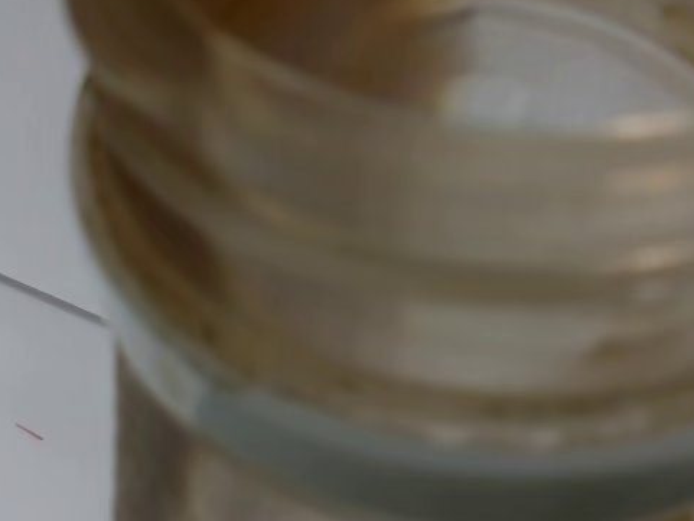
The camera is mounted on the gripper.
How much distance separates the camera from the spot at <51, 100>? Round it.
23 centimeters.
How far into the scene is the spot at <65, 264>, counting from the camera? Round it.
27 centimeters.
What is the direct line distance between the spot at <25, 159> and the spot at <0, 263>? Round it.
4 centimeters.
